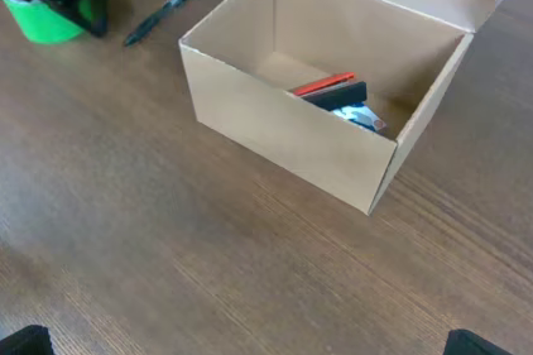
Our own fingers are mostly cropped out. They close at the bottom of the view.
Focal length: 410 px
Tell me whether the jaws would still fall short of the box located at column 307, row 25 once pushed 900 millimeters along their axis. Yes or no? no
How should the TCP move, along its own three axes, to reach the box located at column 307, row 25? 5.6 centimeters to the right, then 5.7 centimeters up, then 37.2 centimeters forward
